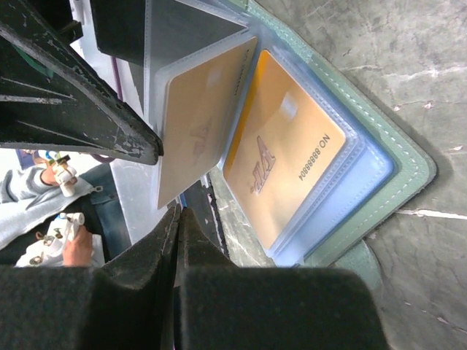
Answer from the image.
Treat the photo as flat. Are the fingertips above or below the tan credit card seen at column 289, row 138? below
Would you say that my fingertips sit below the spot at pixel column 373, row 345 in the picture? no
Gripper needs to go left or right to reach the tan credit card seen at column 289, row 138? right
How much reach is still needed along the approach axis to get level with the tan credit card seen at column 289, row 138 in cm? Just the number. 1.7
